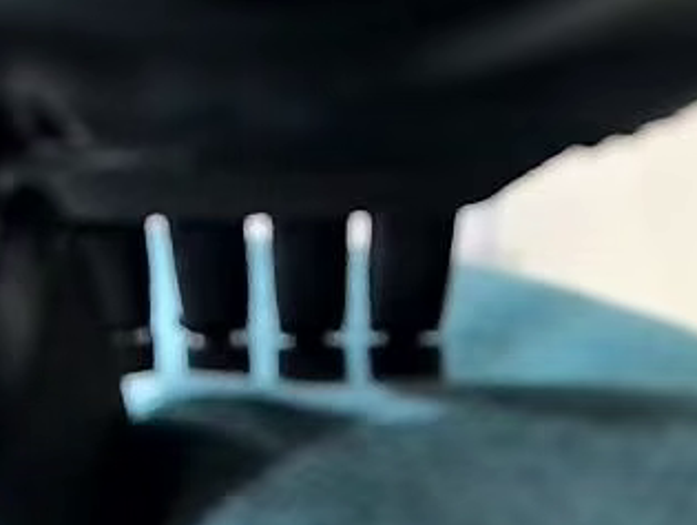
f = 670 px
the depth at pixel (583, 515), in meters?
About 0.074m
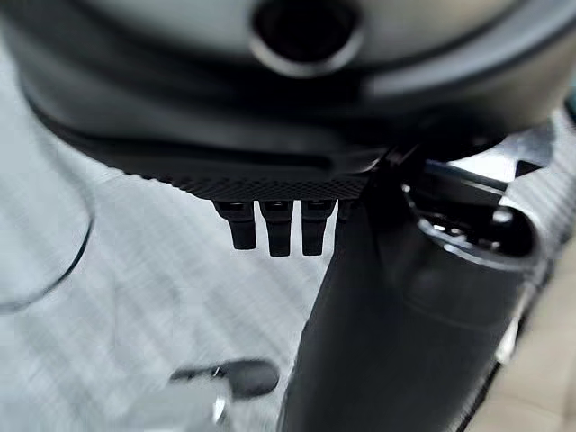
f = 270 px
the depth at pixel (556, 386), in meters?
About 0.453m
